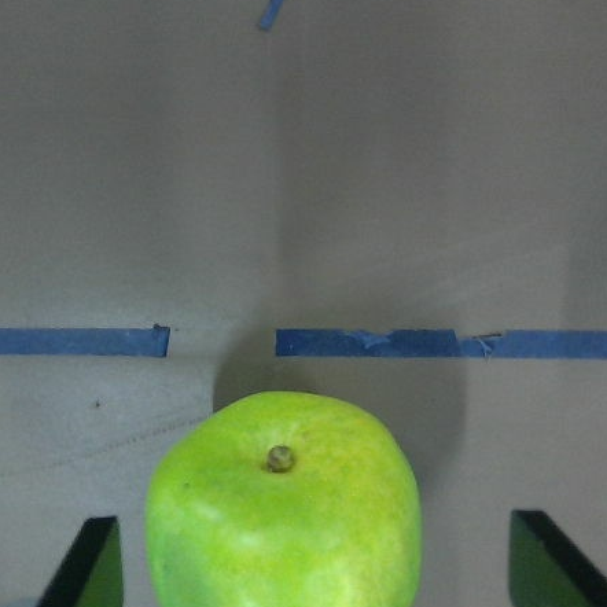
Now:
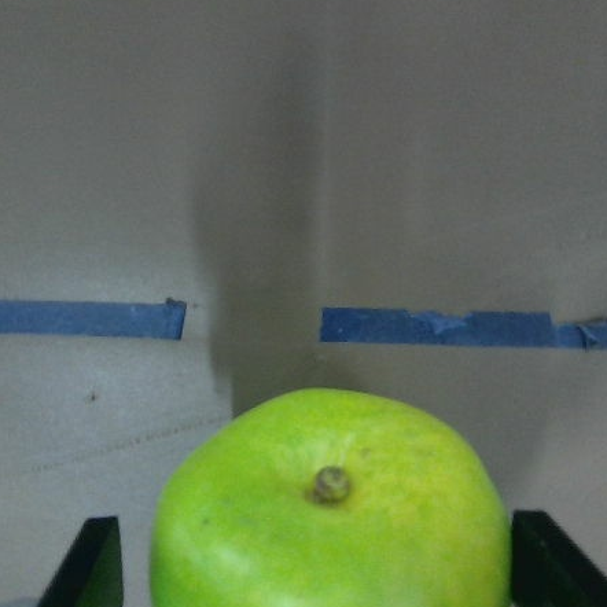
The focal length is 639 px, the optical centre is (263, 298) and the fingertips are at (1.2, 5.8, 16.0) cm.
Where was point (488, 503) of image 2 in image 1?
[393, 463]
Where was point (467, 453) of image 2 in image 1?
[381, 431]
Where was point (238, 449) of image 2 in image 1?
[210, 436]
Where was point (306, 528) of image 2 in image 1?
[259, 485]
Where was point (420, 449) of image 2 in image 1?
[345, 429]
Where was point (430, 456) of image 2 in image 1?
[352, 434]
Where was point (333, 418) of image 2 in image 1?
[282, 411]
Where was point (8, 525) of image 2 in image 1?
[29, 512]
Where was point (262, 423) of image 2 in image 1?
[229, 417]
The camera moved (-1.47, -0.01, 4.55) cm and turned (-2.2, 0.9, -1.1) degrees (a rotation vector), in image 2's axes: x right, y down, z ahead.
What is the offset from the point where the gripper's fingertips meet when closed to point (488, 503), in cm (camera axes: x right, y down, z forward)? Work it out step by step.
In image 1: (393, 463)
Lens distortion: small
Corrected for the turn = (393, 463) rotated by (2.2, -0.9, 1.1) degrees = (379, 439)
Disparity in x = 379 − 488 = -109 px
Pixels from centre = 379 − 263 = 116 px
Depth = (focal length × move right − pixels from centre × move ahead) / disparity = (639 × (-1.47) − 116 × 4.55) / (-109) = (-939.33 − 527.8) / (-109) = -1467.13 / (-109) = 13.5 cm
Right of the camera = (x − centre x) × depth / focal length = (488 − 263) × 13.5 / 639 = 4.8 cm
Down from the camera = (y − centre y) × depth / focal length = (503 − 298) × 13.5 / 639 = 4.3 cm
Offset = (right, down, depth) − fingertips = (4.8, 4.3, 13.5) − (1.2, 5.8, 16.0) = (3.6, -1.5, -2.5) cm
If I closed now, would that point be between the fingertips? maybe
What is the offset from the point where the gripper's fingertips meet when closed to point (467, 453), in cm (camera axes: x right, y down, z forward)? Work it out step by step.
In image 1: (381, 431)
Lens distortion: small
Corrected for the turn = (381, 431) rotated by (2.2, -0.9, 1.1) degrees = (368, 407)
Disparity in x = 368 − 467 = -99 px
Pixels from centre = 368 − 263 = 105 px
Depth = (focal length × move right − pixels from centre × move ahead) / disparity = (639 × (-1.47) − 105 × 4.55) / (-99) = (-939.33 − 477.75) / (-99) = -1417.08 / (-99) = 14.3 cm
Right of the camera = (x − centre x) × depth / focal length = (467 − 263) × 14.3 / 639 = 4.6 cm
Down from the camera = (y − centre y) × depth / focal length = (453 − 298) × 14.3 / 639 = 3.5 cm
Offset = (right, down, depth) − fingertips = (4.6, 3.5, 14.3) − (1.2, 5.8, 16.0) = (3.4, -2.3, -1.7) cm
If I closed now, would that point be between the fingertips? no
